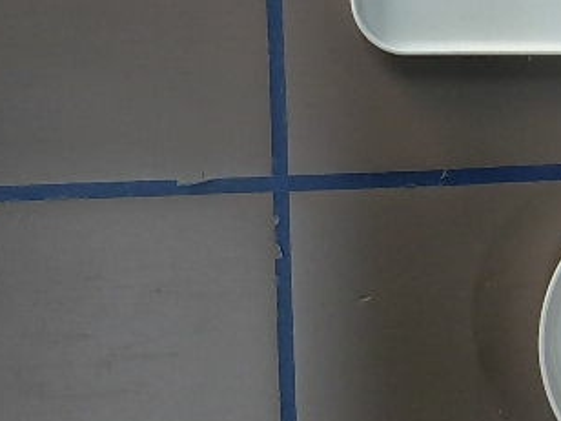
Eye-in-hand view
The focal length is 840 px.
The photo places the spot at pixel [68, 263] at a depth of 53.2 cm.
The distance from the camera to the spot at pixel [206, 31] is 51.8 cm.
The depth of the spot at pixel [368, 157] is 51.8 cm.
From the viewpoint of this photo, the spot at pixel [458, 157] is 51.5 cm away.
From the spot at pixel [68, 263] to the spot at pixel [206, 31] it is 16.8 cm.
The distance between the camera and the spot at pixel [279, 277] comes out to 52.6 cm.
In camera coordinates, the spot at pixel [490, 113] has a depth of 51.3 cm.
